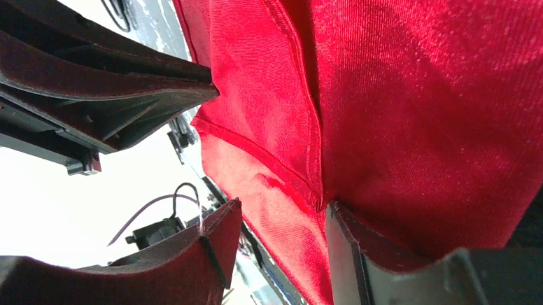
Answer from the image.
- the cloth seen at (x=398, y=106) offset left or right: right 37 millimeters
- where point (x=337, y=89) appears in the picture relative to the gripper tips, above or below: above
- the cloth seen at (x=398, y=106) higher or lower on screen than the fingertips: higher
